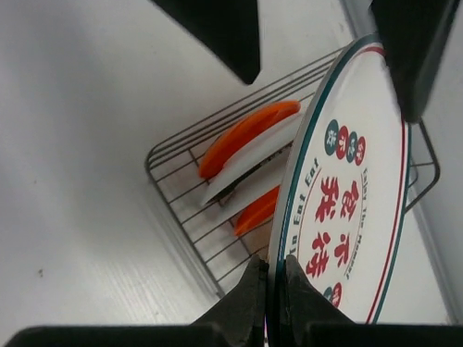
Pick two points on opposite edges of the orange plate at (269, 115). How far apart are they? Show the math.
True size ≈ 13.3 cm
Edge pixels: (199, 170), (288, 101)
Apparent size = √((288 - 199)² + (170 - 101)²) = 113 px
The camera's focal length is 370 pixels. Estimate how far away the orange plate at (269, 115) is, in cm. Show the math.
Distance from the camera = focal length × true size / apparent size = 370 × 13.3 / 113 = 43.5 cm
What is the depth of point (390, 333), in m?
0.034
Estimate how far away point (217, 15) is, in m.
0.165
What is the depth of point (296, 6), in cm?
57.6
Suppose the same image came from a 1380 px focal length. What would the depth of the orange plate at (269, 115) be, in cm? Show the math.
Distance from the camera = focal length × true size / apparent size = 1380 × 13.3 / 113 = 162.4 cm
